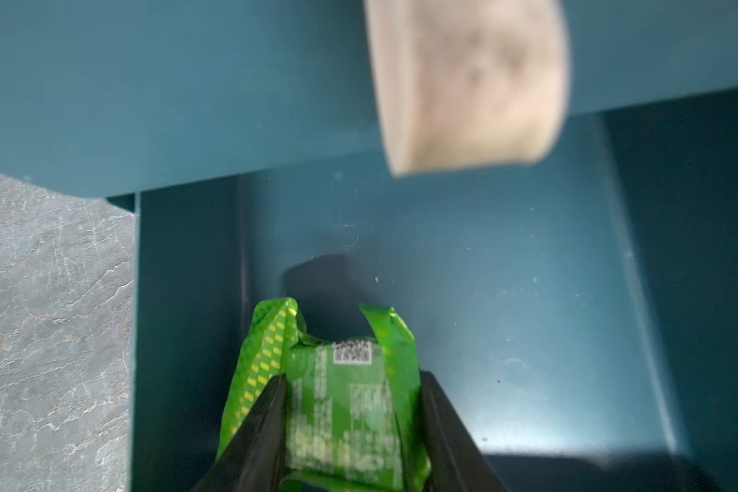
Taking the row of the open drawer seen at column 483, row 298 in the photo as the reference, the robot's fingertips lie below it.
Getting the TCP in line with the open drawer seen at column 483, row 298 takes 61 mm right and 10 mm up.
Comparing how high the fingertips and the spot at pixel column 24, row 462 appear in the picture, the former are higher.
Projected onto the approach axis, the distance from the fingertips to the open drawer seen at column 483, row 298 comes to 37 mm.
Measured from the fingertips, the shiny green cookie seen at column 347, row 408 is 17 mm away.
